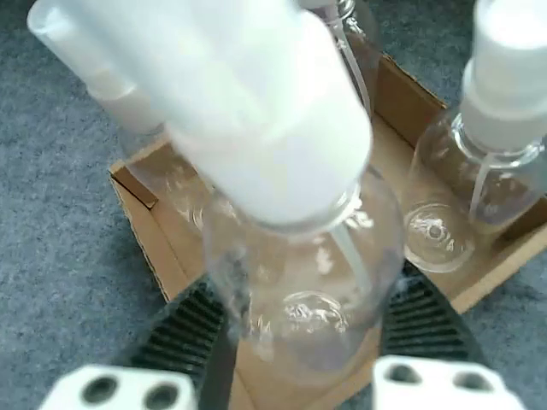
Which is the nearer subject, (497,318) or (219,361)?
(219,361)

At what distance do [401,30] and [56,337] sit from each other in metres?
0.291

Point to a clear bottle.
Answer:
(299, 257)

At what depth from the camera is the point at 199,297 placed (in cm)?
10.6

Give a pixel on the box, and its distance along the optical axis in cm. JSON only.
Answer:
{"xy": [141, 214], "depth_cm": 21.8}

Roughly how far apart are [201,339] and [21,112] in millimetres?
295

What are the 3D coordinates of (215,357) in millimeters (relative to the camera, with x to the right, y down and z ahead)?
(-14, 37, 93)

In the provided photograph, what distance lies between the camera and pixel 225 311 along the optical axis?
10.5 centimetres

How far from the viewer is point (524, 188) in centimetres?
11.7

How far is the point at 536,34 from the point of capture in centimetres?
7.6

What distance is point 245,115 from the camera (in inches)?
2.40

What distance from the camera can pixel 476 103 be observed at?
96 millimetres

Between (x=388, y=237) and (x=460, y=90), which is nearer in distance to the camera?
(x=388, y=237)

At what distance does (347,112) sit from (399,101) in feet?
0.540

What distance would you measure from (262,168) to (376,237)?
0.125ft

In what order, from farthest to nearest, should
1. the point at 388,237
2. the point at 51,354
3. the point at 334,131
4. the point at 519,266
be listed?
the point at 51,354 → the point at 519,266 → the point at 388,237 → the point at 334,131

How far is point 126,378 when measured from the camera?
74 millimetres

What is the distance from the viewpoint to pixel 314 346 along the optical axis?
0.100 metres

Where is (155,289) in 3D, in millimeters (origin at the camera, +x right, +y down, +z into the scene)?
(-68, 50, 222)
